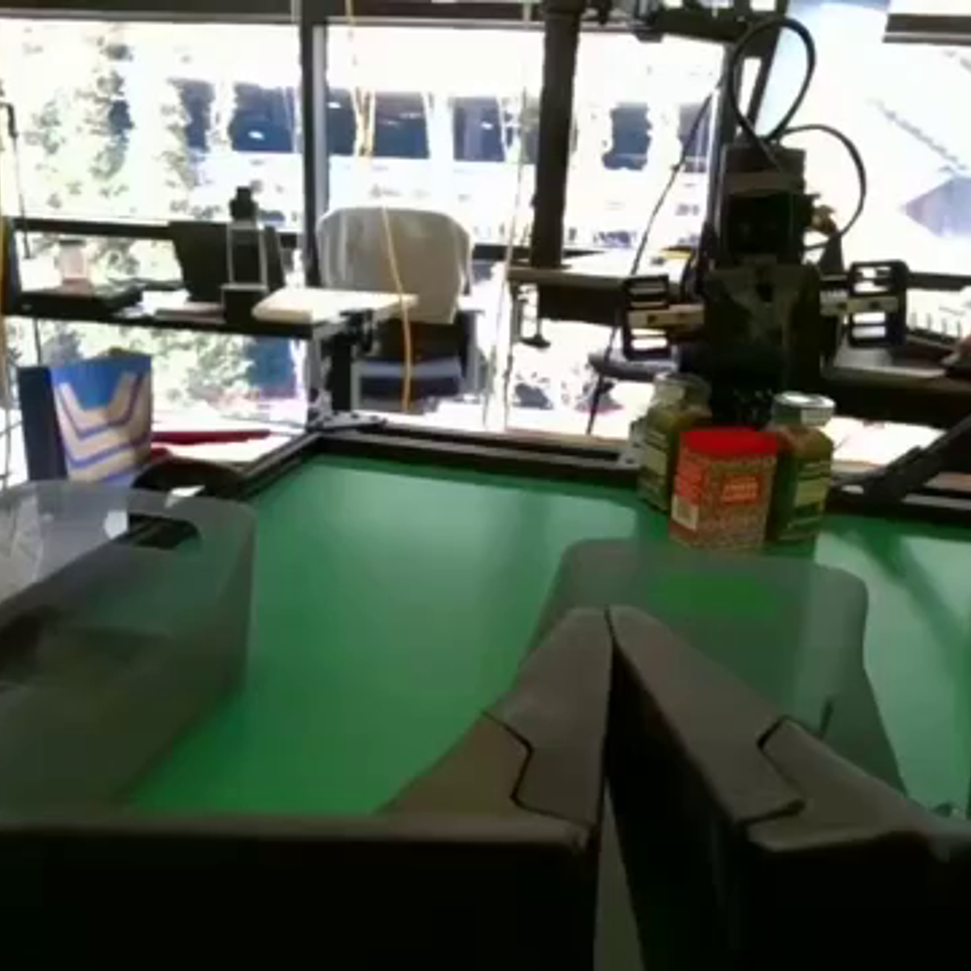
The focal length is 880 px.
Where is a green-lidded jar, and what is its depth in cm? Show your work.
Location: (802, 414)
Edges: (795, 541), (802, 396)
Span in pixels = √((802 − 795)² + (541 − 396)²) = 145 px
Physical span ≈ 11.2 cm
Distance from the camera = focal length × physical span / span in pixels = 880 × 11.2 / 145 = 68.0 cm
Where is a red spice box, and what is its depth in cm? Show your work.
Location: (724, 476)
Edges: (674, 481), (768, 494)
Span in pixels = √((768 − 674)² + (494 − 481)²) = 95 px
Physical span ≈ 7.0 cm
Distance from the camera = focal length × physical span / span in pixels = 880 × 7.0 / 95 = 64.8 cm
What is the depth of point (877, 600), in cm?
57.9
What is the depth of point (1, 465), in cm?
329.6
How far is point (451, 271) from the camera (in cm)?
309.5
